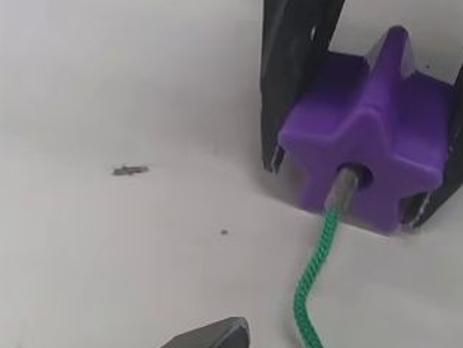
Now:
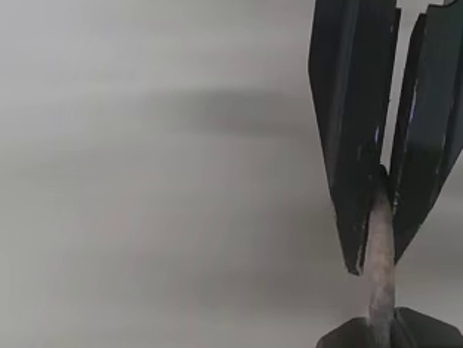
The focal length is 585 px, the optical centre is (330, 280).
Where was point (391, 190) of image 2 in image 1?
moved
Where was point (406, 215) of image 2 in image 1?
moved
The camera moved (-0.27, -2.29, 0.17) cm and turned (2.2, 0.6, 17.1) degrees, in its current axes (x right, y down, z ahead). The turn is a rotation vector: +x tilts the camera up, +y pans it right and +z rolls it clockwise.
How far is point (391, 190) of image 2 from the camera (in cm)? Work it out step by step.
In image 1: it moved, so can't triangulate
Depth by eye ≈ 11.2 cm
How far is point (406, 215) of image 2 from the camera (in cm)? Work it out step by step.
In image 1: it moved, so can't triangulate
Depth by eye ≈ 11.1 cm
